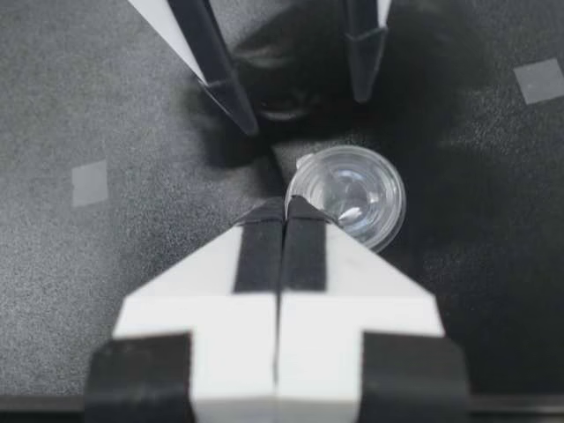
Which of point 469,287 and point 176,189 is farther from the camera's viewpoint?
point 176,189

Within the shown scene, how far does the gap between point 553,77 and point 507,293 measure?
100mm

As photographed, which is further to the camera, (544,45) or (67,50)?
(67,50)

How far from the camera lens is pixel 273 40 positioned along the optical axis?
0.28 meters

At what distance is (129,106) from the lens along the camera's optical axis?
28.6cm

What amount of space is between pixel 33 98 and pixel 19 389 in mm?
150

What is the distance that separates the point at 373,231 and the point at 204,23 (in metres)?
0.11

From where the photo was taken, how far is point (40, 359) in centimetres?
25.6

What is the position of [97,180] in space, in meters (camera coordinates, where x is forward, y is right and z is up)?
(0.277, -0.090, 0.019)

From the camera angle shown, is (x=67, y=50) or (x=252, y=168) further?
(x=67, y=50)

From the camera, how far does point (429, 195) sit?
24.4 centimetres

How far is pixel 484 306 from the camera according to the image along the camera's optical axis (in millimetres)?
226

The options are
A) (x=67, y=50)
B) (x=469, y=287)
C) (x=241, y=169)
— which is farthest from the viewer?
(x=67, y=50)

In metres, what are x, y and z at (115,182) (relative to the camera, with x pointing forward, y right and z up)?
(0.275, -0.080, 0.018)

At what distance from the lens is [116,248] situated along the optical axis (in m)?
0.27

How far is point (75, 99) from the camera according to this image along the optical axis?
0.962 ft

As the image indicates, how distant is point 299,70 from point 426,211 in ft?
0.30

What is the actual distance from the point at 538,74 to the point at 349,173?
0.10 metres

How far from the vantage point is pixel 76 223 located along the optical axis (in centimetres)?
27.3

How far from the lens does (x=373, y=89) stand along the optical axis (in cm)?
26.3

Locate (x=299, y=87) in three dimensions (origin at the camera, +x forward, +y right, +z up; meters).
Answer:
(0.270, 0.010, 0.064)

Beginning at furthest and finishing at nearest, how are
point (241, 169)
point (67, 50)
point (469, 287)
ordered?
point (67, 50), point (241, 169), point (469, 287)
